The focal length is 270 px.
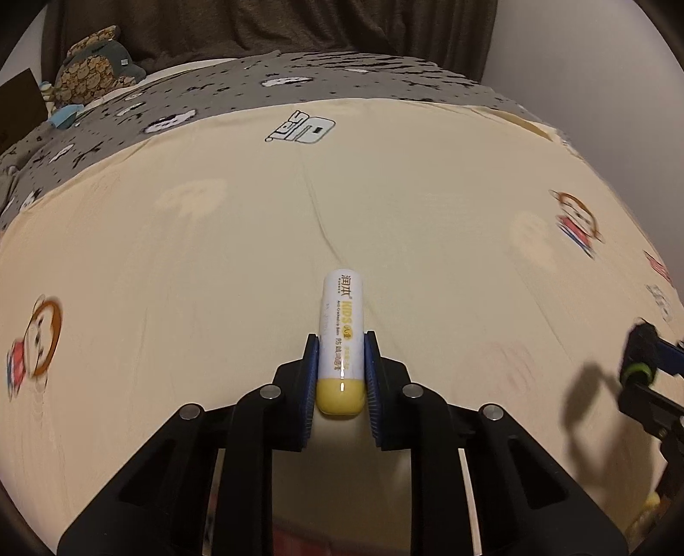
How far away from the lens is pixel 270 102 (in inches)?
12.45

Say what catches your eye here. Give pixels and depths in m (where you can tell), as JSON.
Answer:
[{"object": "plush toy", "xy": [91, 69]}, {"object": "lip balm", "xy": [342, 337], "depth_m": 0.111}, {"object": "grey blanket", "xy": [298, 89], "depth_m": 0.358}, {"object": "dark curtain", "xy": [255, 27]}, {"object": "cream bed sheet", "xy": [212, 255], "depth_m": 0.158}]

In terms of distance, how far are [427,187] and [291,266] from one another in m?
0.137

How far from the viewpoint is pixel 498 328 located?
0.457ft

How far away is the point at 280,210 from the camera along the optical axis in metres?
0.184

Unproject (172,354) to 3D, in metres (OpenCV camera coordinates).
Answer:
(-0.092, 0.042, 0.119)

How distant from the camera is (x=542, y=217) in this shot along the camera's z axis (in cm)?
21.2

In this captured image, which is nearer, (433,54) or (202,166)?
(202,166)

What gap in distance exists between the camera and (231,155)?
226 mm

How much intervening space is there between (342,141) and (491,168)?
0.171m

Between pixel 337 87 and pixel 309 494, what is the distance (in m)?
0.506

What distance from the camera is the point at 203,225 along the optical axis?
0.173m

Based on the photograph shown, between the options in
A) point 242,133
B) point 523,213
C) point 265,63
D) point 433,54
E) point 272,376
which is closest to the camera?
point 272,376

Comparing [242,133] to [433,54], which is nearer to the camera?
[242,133]

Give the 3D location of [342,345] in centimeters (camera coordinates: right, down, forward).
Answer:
(0.0, 2.8, 11.0)

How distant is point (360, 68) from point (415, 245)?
2.002 feet

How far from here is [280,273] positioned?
15.4 cm

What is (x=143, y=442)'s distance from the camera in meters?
0.087
